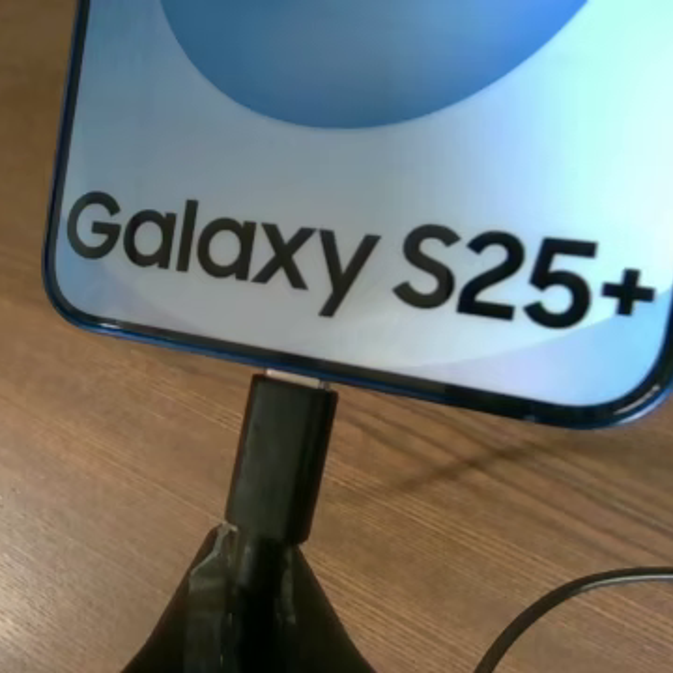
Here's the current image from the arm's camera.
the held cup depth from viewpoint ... No held cup in this image
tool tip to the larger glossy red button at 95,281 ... Not in the image
the charger connector at 285,449 offset from gripper (L/R) ... Right: 0.4 cm
phone pixel ... 378,169
